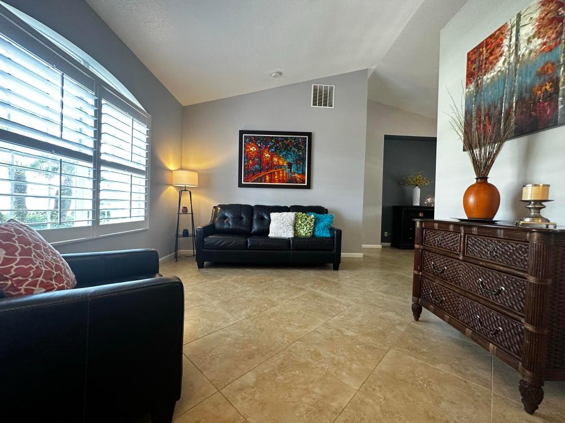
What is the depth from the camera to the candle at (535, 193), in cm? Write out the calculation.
Edges: (522, 192), (549, 192)
Real size across the line of sight ~ 14.4 cm
Size in the image = 549 - 522 = 27 px
Focal length ~ 230 px
Distance from the camera = focal length * real size / size in the image = 230 * 14.4 / 27 = 122.7 cm
